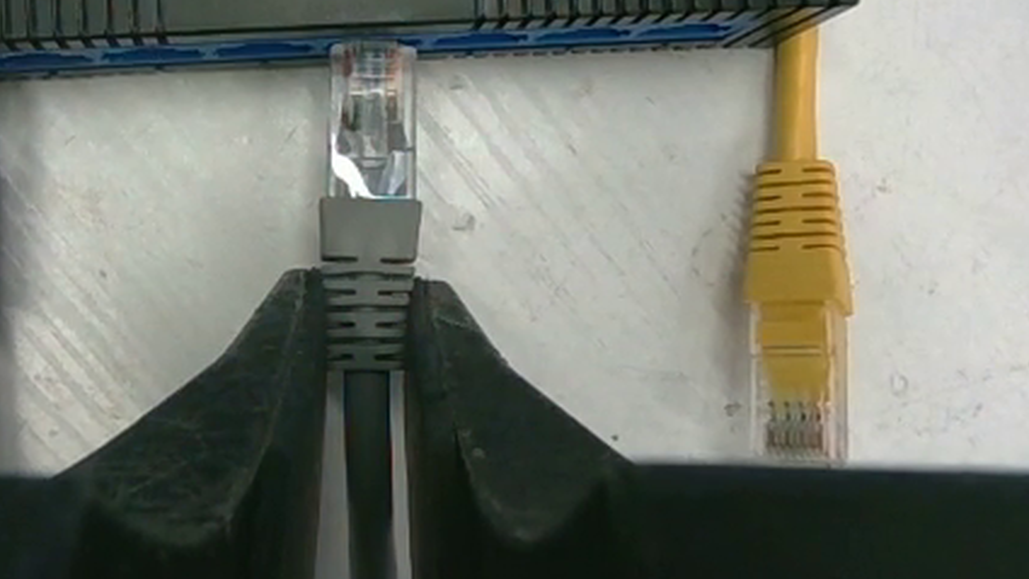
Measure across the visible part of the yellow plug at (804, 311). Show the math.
Physical span ≈ 1.3 cm
Edges: (751, 311), (848, 311)
Apparent span = 848 - 751 = 97 px
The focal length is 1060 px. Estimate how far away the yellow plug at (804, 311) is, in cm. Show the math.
Depth = focal length × physical span / apparent span = 1060 × 1.3 / 97 = 14.2 cm
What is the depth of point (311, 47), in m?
0.14
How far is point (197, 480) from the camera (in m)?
0.08
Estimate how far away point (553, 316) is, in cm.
15.5
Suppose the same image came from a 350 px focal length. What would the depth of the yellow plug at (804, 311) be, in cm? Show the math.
Depth = focal length × physical span / apparent span = 350 × 1.3 / 97 = 4.7 cm
